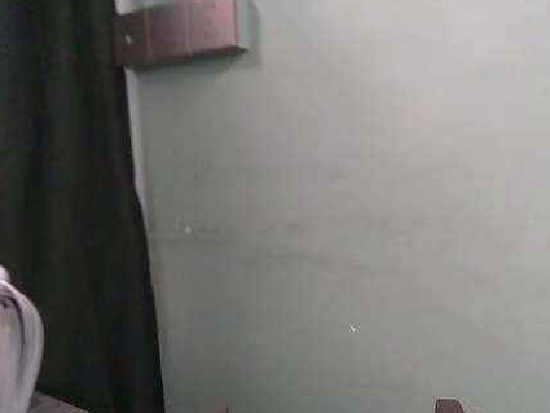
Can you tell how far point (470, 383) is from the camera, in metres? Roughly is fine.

I'd say 0.69 m.

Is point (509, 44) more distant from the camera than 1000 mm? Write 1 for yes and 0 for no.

0

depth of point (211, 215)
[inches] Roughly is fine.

That's 35 in.

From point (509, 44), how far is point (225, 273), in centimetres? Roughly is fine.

The distance is about 56 cm.

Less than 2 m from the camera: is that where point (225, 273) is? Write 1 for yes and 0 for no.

1

